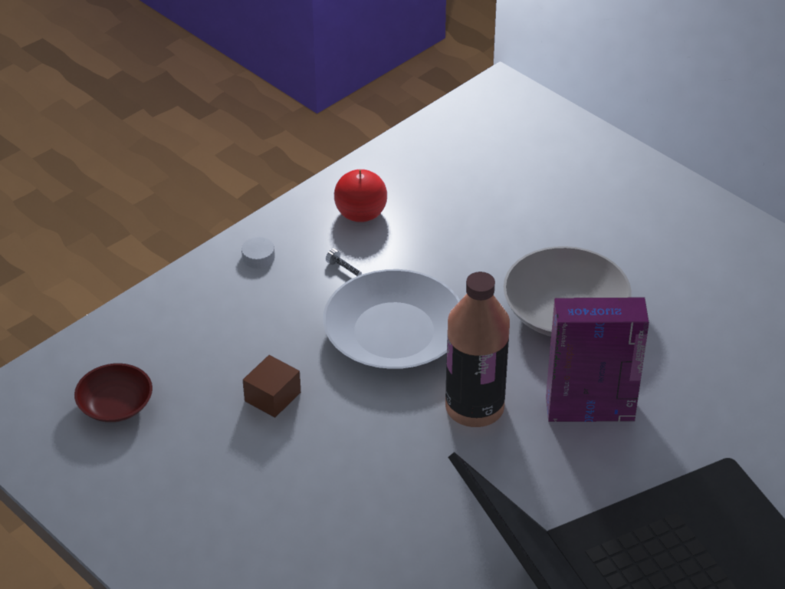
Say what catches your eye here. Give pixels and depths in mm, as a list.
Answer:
- block (271, 386): 1849 mm
- bolt (336, 258): 2033 mm

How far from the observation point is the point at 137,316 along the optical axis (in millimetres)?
1980

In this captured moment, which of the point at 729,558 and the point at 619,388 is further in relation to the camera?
the point at 619,388

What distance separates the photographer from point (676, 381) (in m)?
1.90

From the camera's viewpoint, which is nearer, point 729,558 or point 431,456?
point 729,558

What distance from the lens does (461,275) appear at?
202.9 cm

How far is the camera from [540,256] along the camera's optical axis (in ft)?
6.58

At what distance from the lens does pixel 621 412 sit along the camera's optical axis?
72.70 inches

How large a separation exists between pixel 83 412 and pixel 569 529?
54.3 centimetres

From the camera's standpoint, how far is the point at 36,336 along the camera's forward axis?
9.358 feet

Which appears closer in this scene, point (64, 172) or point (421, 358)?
point (421, 358)

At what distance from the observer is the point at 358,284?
6.524 ft

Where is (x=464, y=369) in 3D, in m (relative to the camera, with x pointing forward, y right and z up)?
(1.794, 0.076, -0.080)

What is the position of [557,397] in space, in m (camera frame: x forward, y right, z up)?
(1.830, 0.180, -0.112)

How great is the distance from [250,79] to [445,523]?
1788 millimetres

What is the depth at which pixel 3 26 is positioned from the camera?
3.51 meters

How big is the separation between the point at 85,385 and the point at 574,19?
803 millimetres

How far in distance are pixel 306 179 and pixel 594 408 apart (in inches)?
55.36
